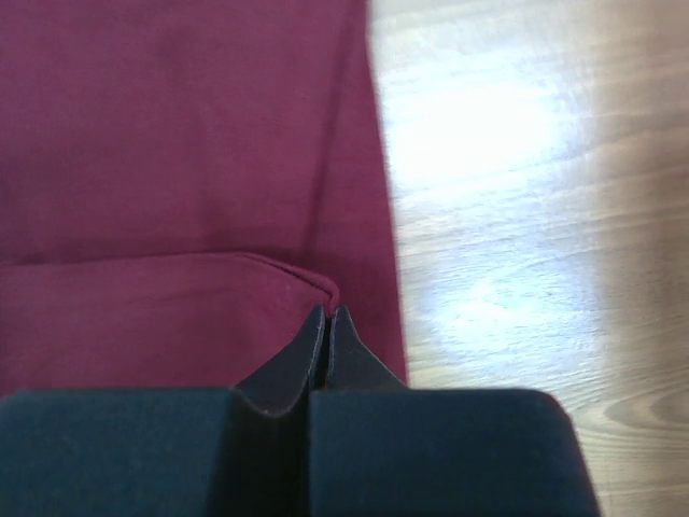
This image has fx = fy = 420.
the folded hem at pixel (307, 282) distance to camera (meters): 0.192
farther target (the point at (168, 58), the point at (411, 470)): point at (168, 58)
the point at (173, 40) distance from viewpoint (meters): 0.182
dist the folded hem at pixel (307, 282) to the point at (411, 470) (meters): 0.163
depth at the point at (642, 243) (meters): 0.191
